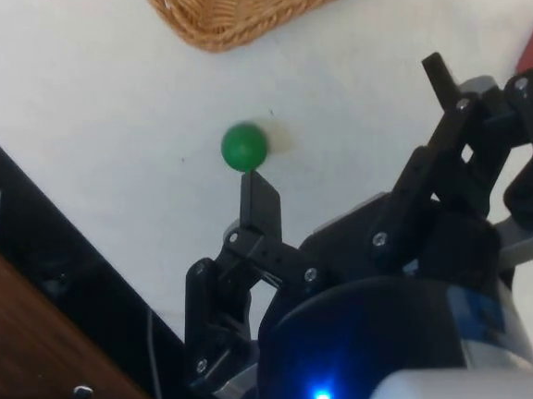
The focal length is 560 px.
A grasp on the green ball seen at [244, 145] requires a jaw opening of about 1.7 in.
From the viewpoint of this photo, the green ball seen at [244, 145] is 19.6 in away.
